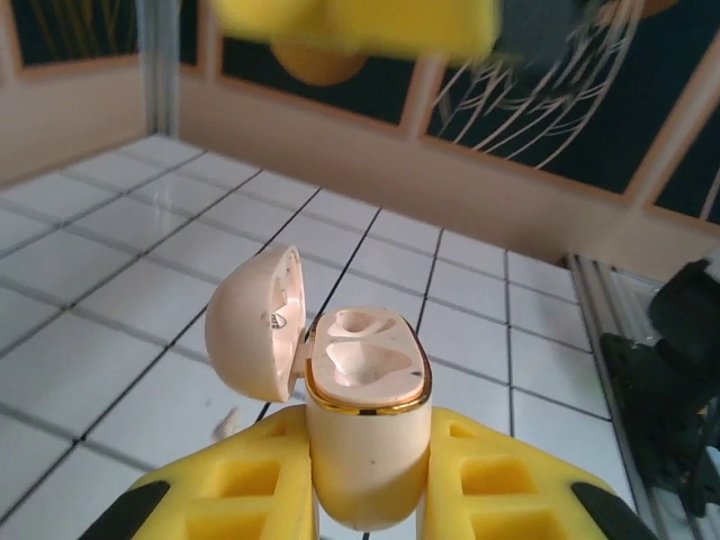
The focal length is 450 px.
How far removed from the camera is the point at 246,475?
7.0 centimetres

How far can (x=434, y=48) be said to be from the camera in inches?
4.10

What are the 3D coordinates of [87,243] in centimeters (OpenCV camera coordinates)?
(-28.6, -3.1, 46.6)

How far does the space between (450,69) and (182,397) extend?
1.829 ft

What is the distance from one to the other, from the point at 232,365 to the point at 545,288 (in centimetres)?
59.2

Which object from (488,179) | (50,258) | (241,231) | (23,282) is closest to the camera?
(23,282)

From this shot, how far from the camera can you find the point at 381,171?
28.94 inches

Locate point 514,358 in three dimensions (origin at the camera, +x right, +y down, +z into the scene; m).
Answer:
(0.165, 0.090, 0.467)

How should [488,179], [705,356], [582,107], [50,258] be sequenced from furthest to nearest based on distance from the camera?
[488,179] → [582,107] → [50,258] → [705,356]

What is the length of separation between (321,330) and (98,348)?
1.136 ft

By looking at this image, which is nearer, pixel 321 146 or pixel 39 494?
pixel 39 494

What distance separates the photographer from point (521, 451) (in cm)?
7.1

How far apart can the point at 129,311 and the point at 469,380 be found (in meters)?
0.322

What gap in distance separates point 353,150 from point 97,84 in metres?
0.391

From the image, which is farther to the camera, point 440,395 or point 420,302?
point 420,302

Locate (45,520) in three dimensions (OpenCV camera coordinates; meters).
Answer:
(-0.180, 0.143, 0.254)

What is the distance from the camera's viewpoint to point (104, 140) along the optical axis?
689mm

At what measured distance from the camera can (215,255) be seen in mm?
498

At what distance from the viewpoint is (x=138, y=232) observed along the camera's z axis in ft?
1.647

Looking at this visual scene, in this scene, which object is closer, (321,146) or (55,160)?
(55,160)

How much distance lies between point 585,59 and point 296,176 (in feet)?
1.534

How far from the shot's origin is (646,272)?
69.9 centimetres

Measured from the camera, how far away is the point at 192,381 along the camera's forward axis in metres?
0.354
